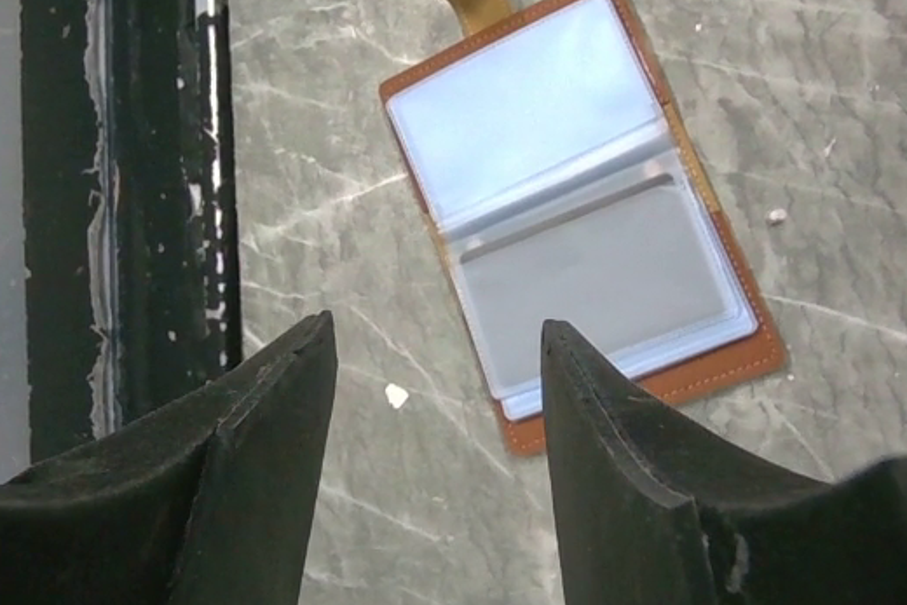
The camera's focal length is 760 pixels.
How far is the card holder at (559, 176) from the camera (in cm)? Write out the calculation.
Actual size: about 10.1 cm
Edge pixels: (446, 270), (697, 166)
Apparent size = sqrt((697 - 446)^2 + (270 - 166)^2) = 272 px
Depth = focal length * actual size / apparent size = 760 * 10.1 / 272 = 28.2 cm
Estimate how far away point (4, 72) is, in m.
0.392
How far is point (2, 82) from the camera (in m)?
0.392
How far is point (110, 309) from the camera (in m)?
0.357
